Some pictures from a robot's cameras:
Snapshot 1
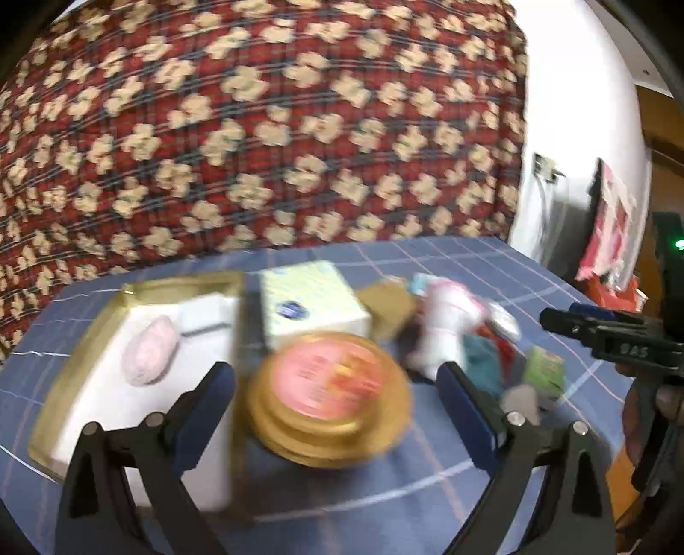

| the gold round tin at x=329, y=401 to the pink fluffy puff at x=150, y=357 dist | 7 inches |
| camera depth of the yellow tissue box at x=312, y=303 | 10 inches |
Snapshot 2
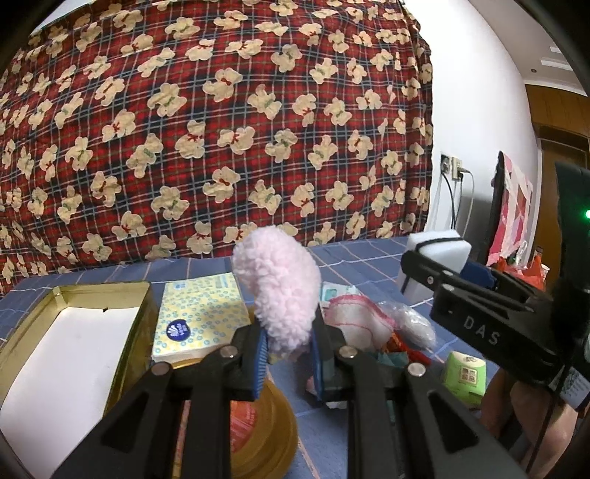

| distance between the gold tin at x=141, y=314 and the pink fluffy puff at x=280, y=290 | 7 inches |
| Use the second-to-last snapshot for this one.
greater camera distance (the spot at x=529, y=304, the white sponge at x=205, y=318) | the spot at x=529, y=304 |
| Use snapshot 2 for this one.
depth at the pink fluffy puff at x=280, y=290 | 4 inches |
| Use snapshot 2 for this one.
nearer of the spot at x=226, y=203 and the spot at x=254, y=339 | the spot at x=254, y=339 |
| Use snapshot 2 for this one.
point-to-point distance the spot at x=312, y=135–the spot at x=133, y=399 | 21 inches |
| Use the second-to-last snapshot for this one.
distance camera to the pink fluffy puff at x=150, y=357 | 8 inches |
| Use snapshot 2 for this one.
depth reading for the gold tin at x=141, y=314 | 8 inches |
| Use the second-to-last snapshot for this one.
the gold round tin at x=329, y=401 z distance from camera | 6 inches |
